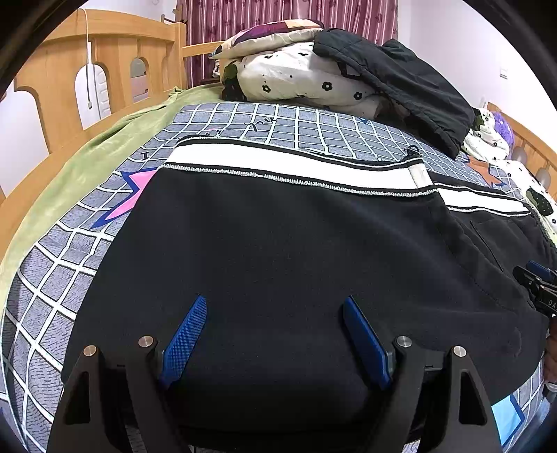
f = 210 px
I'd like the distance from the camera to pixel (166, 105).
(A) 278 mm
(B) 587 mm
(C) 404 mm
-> B
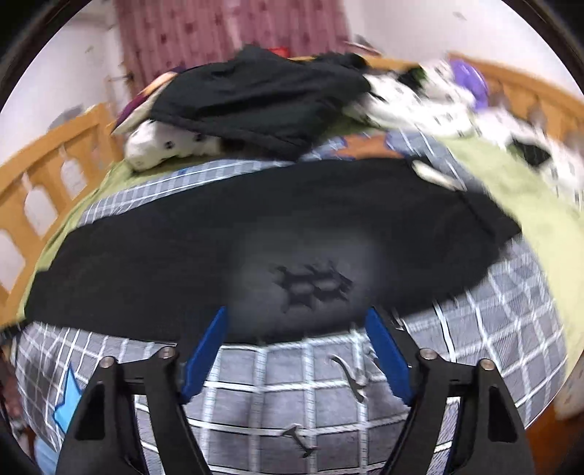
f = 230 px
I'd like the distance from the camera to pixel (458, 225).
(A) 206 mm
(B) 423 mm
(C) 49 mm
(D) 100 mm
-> A
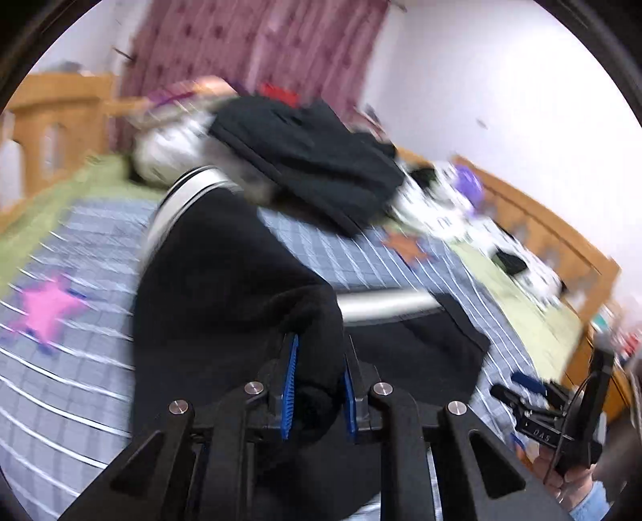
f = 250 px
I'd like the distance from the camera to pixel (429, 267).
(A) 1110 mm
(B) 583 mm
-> B
